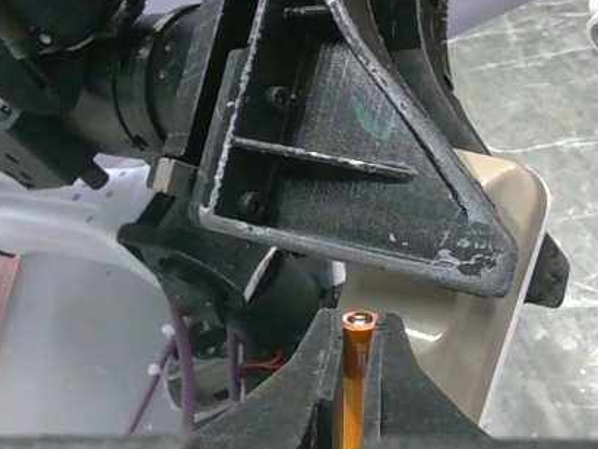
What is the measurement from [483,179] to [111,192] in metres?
0.296

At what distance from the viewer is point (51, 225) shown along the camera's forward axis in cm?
42.5

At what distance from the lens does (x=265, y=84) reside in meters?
0.174

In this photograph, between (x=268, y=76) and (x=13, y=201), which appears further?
(x=13, y=201)

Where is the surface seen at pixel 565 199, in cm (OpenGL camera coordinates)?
(17.8, 1.7, -40.4)

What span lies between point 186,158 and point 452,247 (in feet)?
0.264

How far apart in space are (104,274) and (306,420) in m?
0.542

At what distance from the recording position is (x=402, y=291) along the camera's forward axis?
16.0 centimetres

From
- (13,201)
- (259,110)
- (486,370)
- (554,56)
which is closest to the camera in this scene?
(486,370)

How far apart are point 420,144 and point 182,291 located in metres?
0.230

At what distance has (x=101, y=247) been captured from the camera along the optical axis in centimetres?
40.0

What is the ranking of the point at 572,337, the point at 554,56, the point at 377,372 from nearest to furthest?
the point at 377,372, the point at 572,337, the point at 554,56

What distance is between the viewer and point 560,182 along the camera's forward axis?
414 millimetres

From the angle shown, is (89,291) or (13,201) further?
(89,291)

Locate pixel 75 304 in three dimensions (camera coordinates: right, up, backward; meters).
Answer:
(-0.194, -0.071, -0.588)

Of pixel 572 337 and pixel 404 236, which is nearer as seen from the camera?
pixel 404 236

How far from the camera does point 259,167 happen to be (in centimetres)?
17.4

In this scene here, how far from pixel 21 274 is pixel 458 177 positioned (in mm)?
609

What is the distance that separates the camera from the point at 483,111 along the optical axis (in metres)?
0.495

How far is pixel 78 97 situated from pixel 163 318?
11.76 inches

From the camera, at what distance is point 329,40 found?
0.175 metres

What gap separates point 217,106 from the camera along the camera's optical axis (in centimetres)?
17.5

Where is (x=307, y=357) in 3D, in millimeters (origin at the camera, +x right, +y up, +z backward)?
(2, -23, -110)
